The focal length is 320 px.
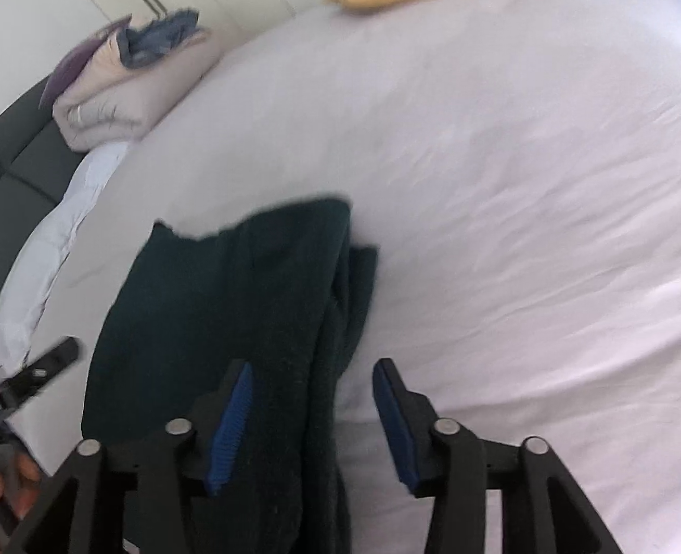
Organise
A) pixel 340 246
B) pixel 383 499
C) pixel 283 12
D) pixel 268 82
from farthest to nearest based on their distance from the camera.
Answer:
1. pixel 283 12
2. pixel 268 82
3. pixel 340 246
4. pixel 383 499

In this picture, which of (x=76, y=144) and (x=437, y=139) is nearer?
(x=437, y=139)

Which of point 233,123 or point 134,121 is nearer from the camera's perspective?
point 233,123

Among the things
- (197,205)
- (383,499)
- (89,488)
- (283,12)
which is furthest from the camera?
(283,12)

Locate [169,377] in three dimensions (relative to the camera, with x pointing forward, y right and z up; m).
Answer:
(0.185, -0.113, -0.067)

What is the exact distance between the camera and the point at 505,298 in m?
0.158

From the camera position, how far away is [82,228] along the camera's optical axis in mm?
743

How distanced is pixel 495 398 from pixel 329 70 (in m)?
0.503

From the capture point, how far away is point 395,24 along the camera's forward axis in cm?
47.8

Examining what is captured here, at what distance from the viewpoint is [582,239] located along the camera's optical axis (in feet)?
0.496

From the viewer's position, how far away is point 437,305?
173mm

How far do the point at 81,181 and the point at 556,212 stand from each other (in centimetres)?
140.5

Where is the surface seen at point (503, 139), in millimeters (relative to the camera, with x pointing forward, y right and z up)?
(216, 132, 109)

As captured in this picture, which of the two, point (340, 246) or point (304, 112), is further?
point (304, 112)

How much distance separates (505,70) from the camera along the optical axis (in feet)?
0.866

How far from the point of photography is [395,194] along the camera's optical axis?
231 millimetres

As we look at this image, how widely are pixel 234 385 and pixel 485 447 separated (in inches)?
2.96

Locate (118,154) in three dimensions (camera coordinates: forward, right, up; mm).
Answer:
(945, -830, 474)

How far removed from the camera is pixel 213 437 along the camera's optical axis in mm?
70

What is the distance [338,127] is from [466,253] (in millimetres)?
215

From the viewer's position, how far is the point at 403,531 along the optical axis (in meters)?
0.114

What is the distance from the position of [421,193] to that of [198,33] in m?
1.451

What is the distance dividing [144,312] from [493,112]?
34.6cm
